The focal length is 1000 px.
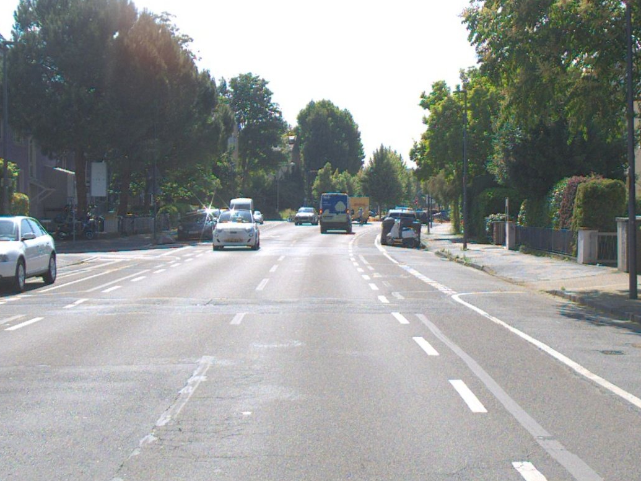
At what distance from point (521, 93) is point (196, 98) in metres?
35.0

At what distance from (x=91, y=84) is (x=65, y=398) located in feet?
145

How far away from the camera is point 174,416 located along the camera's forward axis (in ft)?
23.7

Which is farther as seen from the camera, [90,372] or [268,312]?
[268,312]

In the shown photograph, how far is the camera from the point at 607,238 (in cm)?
2843

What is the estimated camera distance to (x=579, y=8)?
668 inches

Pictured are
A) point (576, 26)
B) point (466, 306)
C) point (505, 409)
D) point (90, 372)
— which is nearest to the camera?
point (505, 409)

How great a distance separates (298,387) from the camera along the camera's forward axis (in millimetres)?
8301

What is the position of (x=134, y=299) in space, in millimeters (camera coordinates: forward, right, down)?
(16958, -3142, 936)

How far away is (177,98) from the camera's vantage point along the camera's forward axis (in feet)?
177

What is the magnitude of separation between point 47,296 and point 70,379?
30.4 feet

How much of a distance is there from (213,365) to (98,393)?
1792 mm

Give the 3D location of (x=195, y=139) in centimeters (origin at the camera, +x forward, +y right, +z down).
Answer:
(5634, -706, -544)

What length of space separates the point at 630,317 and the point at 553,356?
16.9 ft

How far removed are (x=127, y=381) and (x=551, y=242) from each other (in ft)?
84.5

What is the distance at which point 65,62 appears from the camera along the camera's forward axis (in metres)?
46.4

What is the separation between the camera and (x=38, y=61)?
46887 millimetres

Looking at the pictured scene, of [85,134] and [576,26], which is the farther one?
[85,134]

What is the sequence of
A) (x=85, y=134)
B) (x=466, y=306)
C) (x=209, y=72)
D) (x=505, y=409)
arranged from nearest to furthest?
1. (x=505, y=409)
2. (x=466, y=306)
3. (x=85, y=134)
4. (x=209, y=72)

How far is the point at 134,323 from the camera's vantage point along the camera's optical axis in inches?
518

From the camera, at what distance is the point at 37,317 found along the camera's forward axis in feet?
46.3

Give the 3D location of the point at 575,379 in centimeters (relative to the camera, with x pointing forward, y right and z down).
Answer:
(912, 232, 120)

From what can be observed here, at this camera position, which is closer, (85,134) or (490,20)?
(490,20)
